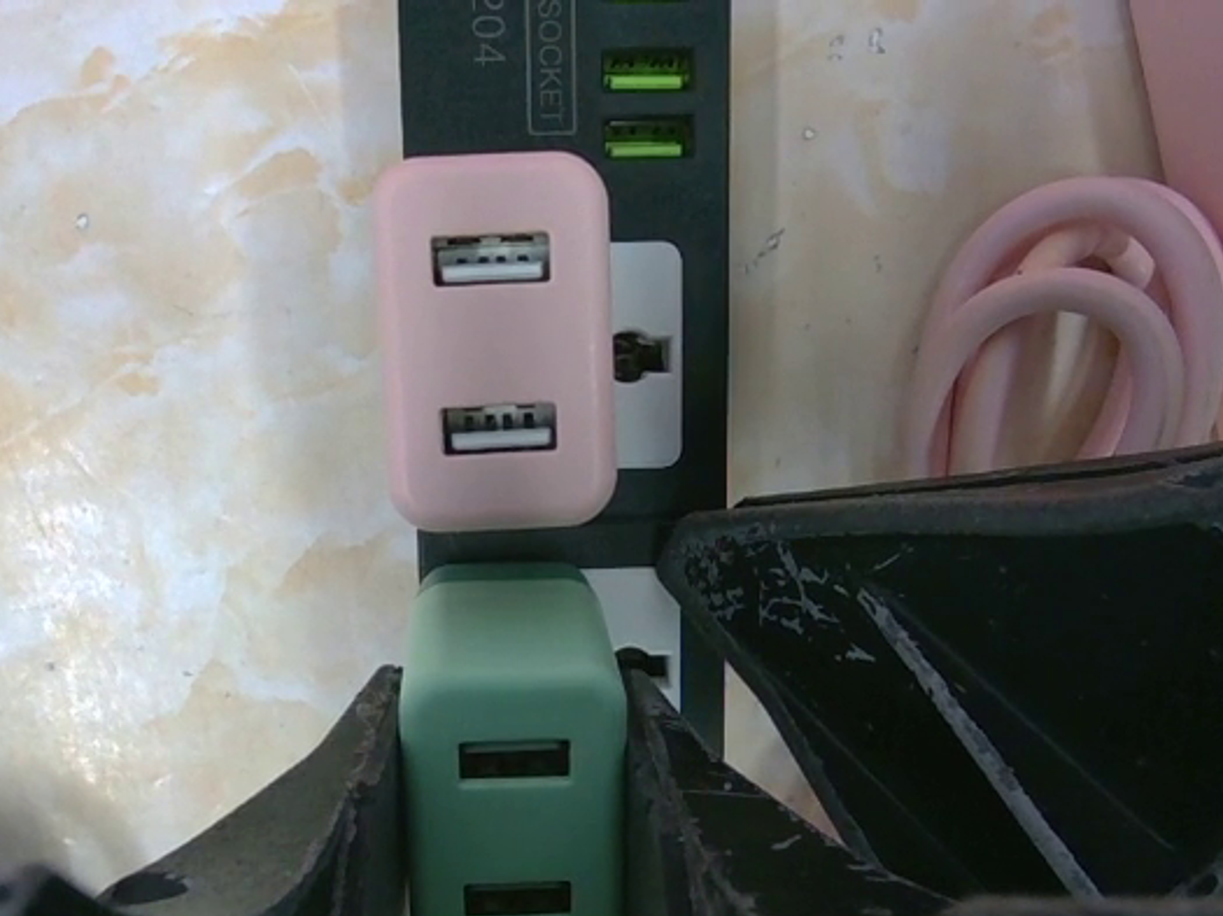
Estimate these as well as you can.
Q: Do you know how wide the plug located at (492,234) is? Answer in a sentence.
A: The real width of the plug located at (492,234) is roughly 2.4 cm.
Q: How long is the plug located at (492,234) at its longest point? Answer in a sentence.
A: At full length, the plug located at (492,234) measures close to 3.8 cm.
